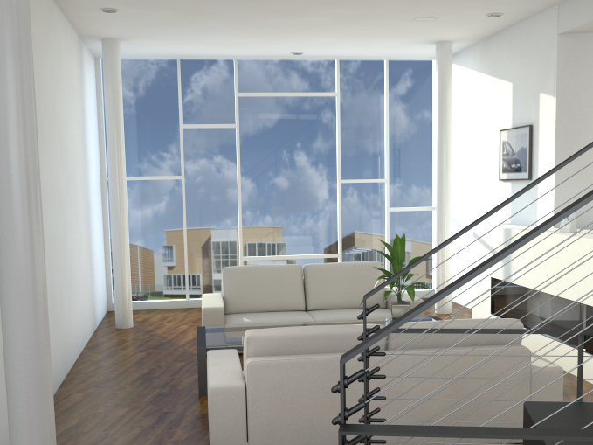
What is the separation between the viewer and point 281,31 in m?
6.32

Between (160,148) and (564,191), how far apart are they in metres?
3.85

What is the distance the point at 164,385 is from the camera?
4639 mm

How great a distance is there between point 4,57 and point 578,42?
4262mm

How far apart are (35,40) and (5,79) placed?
2143 mm

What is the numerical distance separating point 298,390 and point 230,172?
461 centimetres

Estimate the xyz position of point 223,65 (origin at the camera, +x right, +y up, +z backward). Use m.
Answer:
(-0.71, 1.52, -7.65)

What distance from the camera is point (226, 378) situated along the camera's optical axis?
3382mm

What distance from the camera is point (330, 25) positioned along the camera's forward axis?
612cm

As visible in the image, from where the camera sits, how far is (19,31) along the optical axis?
2475 millimetres

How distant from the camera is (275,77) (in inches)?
304

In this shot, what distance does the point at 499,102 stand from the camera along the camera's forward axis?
6520 millimetres

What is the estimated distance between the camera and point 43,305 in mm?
2541

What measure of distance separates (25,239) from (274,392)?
130 centimetres

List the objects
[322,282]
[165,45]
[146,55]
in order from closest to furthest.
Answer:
[322,282], [165,45], [146,55]

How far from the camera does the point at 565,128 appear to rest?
5549 millimetres

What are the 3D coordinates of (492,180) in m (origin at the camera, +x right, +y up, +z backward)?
(1.68, 0.36, -6.70)

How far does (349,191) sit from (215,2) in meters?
3.04

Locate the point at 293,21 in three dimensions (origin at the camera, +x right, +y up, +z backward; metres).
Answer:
(-0.02, 1.50, -5.93)

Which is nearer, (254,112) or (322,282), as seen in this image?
(322,282)

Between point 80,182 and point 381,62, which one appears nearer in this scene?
point 80,182

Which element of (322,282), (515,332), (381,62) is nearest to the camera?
(515,332)

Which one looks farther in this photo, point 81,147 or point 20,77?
point 81,147
